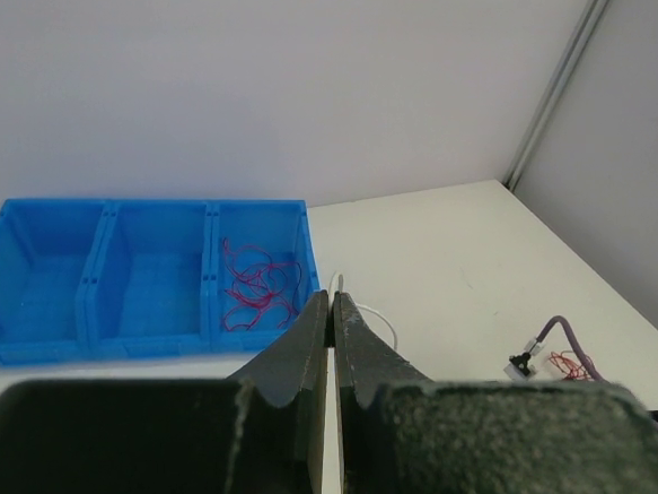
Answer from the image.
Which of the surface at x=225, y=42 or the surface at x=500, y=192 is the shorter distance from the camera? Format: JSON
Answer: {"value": "surface at x=225, y=42"}
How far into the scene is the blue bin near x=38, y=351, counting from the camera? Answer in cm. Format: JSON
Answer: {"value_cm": 56.2}
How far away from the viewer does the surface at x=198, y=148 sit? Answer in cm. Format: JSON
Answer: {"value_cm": 73.4}
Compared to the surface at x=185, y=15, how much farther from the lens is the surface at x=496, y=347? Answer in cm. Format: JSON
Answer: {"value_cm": 12.4}
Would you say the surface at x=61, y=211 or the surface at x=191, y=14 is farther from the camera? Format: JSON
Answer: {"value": "surface at x=61, y=211"}
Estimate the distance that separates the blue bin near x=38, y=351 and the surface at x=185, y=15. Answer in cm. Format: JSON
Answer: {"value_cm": 47.7}
